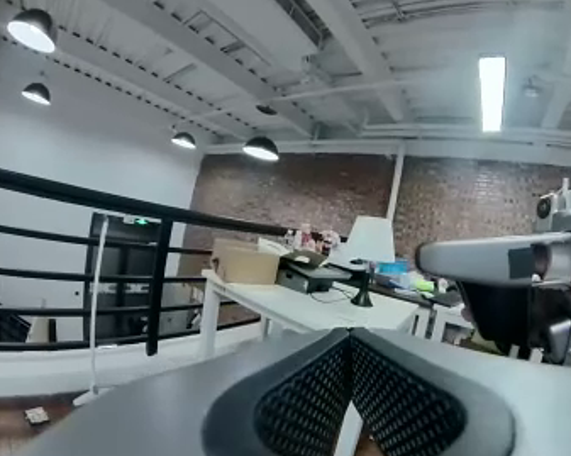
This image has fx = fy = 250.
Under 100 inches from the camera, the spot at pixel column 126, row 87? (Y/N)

N.

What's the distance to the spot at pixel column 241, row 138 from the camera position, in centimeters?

604.5 centimeters.

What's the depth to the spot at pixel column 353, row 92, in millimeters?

3242 millimeters.

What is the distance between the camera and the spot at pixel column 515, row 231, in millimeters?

2483 millimeters.

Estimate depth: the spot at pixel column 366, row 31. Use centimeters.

202.2 centimeters.

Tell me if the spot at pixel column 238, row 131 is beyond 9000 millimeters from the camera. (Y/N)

N.

